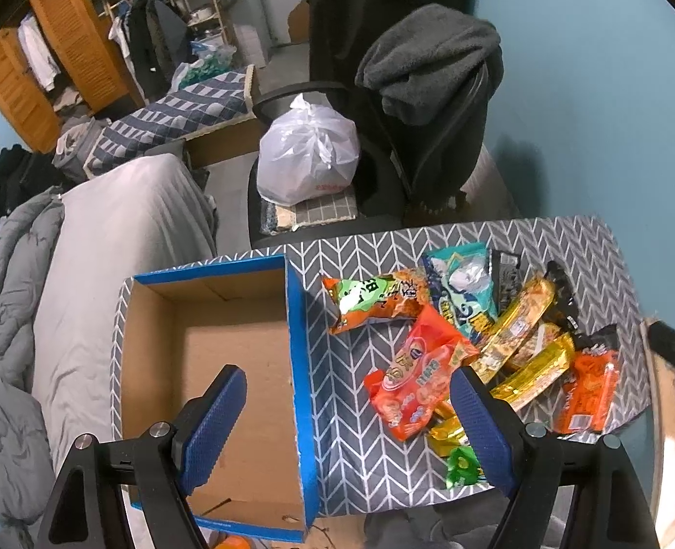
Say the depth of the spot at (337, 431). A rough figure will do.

13 inches.

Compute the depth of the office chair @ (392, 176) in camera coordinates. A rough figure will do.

30 inches.

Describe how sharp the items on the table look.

Fairly clear, slightly soft

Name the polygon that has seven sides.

A heptagon

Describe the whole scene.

A patterned table holds an empty open box beside a pile of colourful snack packets, with two dark gripper arms reaching in from the bottom. Behind it are a chair with a tied plastic bag on it, a bed with grey covers, and hanging clothes. The wall on the right is blue.

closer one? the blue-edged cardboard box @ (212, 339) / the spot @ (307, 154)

The blue-edged cardboard box.

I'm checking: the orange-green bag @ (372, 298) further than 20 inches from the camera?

No.

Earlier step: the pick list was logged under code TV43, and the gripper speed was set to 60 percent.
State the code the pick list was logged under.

The pick list was logged under code TV43.

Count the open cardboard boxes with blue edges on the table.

One

